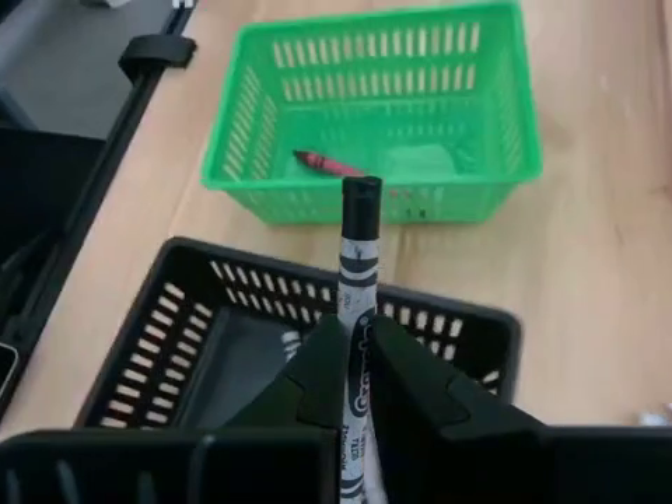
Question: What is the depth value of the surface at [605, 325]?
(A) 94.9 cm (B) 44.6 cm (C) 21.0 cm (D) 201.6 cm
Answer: C

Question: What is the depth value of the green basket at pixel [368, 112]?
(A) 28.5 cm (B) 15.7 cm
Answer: A

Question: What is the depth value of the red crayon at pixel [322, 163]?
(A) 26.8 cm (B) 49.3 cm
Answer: A

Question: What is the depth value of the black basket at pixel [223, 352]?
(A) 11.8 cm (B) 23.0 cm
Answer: B

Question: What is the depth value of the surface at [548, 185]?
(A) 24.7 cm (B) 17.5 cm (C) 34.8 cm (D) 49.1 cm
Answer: A

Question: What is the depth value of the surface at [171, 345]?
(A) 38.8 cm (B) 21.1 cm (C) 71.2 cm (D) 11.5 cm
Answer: B

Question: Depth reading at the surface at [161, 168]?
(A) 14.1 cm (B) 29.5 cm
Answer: B

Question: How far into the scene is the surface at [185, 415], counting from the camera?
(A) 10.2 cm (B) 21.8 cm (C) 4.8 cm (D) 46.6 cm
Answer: B

